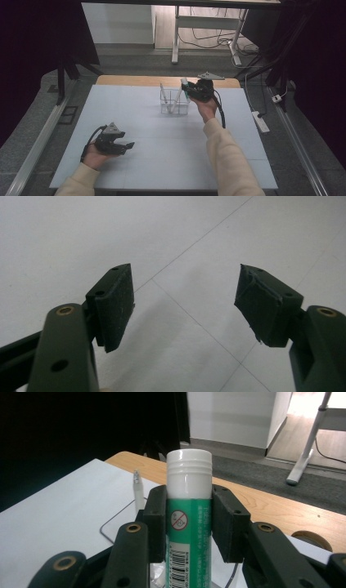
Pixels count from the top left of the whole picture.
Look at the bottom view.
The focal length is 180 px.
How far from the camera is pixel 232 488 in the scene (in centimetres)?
37.0

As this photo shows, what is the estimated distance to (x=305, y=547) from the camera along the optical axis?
0.767 feet

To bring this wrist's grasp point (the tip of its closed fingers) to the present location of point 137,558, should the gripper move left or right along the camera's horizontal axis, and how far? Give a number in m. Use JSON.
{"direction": "left", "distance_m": 0.020}

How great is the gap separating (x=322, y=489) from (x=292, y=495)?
0.199 metres

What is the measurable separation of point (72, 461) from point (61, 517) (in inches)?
32.85

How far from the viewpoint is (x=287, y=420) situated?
196.5cm

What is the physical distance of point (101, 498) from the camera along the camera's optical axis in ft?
1.260

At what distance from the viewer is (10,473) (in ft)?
2.777

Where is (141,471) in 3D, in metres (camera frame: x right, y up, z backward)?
(-0.082, 0.050, -0.477)

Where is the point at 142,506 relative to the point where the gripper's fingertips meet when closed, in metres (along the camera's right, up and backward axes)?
(-0.043, -0.010, -0.088)

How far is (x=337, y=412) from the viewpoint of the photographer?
1114 millimetres

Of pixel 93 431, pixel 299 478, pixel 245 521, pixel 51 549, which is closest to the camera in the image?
pixel 245 521

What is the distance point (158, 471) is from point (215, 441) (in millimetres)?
1412

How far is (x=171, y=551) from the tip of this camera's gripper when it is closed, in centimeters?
3.6

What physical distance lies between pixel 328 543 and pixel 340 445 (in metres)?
1.725

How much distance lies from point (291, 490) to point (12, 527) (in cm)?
138.1

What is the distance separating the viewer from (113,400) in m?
1.161

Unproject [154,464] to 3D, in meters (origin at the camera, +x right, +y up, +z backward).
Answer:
(-0.049, 0.070, -0.493)

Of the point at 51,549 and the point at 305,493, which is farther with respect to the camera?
the point at 305,493

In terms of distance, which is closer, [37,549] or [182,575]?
[182,575]

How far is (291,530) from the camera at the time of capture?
27.8 cm

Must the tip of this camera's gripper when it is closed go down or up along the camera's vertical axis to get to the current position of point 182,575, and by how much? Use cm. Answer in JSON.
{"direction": "down", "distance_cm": 3.1}

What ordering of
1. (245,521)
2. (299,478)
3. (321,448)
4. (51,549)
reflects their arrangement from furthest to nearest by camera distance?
(321,448)
(299,478)
(51,549)
(245,521)

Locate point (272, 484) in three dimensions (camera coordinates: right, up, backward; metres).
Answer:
(0.704, 0.040, -1.241)

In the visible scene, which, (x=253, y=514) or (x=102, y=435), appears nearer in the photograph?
(x=253, y=514)

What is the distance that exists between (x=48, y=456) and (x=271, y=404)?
1.494m

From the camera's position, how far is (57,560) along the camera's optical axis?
56 millimetres
